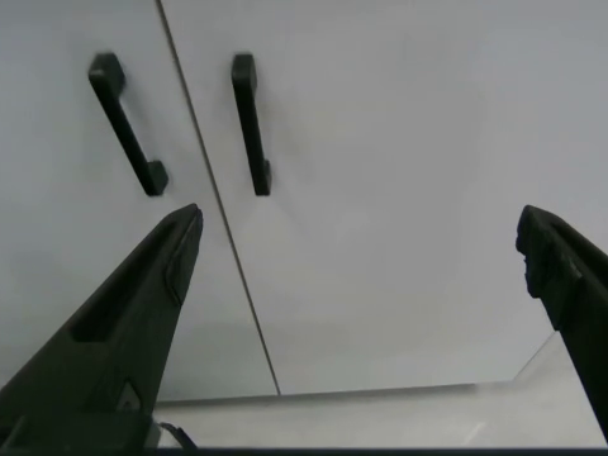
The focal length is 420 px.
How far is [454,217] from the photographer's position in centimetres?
36.8

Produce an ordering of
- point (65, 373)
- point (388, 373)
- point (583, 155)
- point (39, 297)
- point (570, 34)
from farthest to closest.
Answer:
1. point (388, 373)
2. point (39, 297)
3. point (583, 155)
4. point (570, 34)
5. point (65, 373)

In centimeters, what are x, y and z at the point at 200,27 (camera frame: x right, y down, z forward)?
(-6.0, -11.7, 24.4)

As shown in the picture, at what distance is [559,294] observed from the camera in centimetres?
9.7

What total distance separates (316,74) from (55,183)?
0.222 meters

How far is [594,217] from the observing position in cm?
37.9

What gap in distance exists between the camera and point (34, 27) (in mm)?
241

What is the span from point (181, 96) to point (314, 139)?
9.4 centimetres

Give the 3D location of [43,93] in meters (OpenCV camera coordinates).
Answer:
(-0.165, -0.086, 0.274)

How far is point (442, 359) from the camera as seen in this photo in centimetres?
59.1

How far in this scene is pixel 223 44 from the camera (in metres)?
0.252

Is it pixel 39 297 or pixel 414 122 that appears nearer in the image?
pixel 414 122

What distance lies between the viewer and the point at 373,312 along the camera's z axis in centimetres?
48.2

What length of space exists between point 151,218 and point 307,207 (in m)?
0.133

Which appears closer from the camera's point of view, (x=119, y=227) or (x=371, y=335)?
(x=119, y=227)

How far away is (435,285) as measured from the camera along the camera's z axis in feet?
1.468

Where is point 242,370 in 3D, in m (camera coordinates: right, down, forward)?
(-0.086, 0.201, 0.591)

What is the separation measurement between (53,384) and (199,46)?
229 millimetres

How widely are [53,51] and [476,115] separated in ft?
0.904

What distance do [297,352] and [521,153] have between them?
373 mm

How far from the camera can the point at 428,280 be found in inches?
17.35

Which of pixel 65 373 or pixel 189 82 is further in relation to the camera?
pixel 189 82

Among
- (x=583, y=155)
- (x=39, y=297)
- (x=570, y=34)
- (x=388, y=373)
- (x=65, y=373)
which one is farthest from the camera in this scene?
(x=388, y=373)
